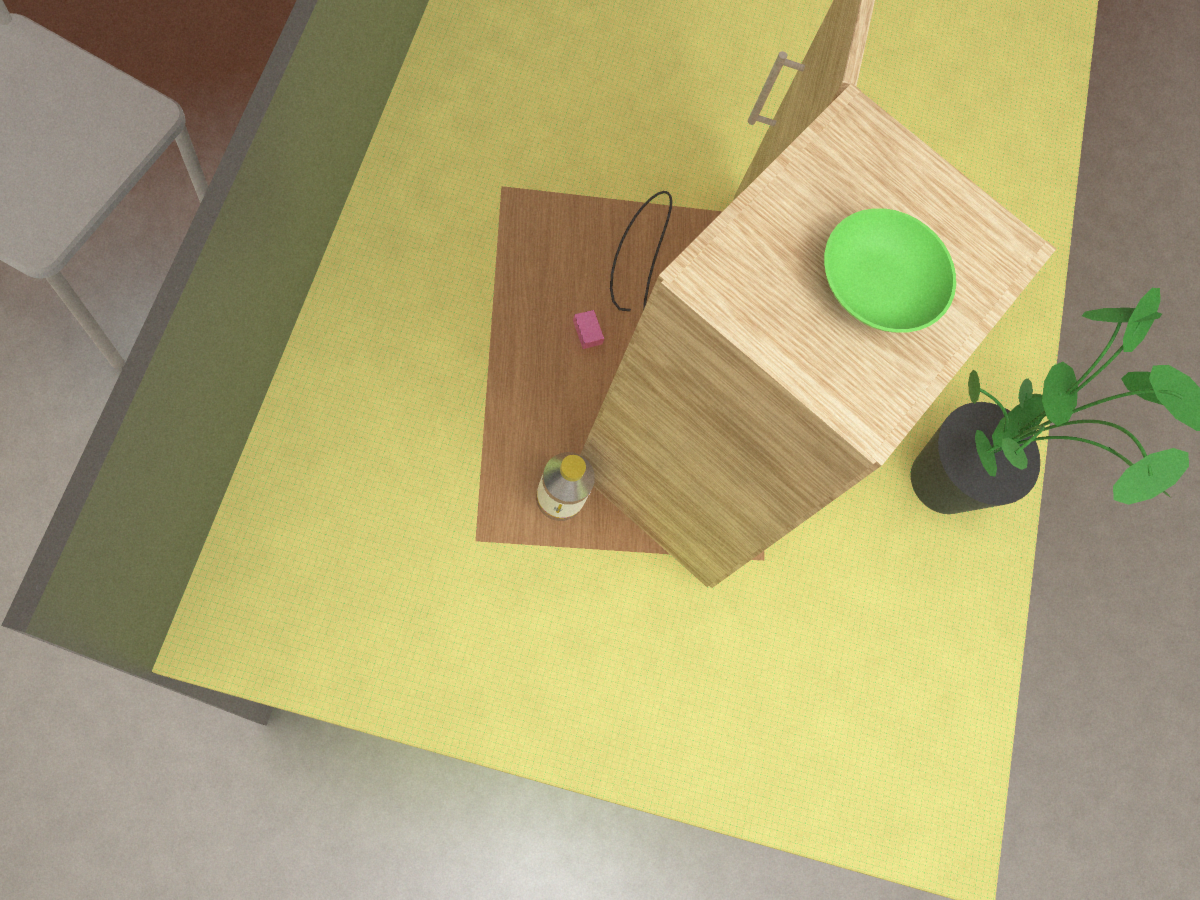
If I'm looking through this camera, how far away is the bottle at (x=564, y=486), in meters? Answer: 1.25
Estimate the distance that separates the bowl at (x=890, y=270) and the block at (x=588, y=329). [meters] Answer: 0.59
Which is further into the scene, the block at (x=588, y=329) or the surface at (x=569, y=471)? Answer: block at (x=588, y=329)
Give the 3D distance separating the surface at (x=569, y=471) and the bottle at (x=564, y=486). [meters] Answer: 0.03
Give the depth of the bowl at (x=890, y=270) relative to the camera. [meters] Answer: 0.90
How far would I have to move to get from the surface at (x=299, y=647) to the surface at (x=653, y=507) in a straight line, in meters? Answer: 0.47
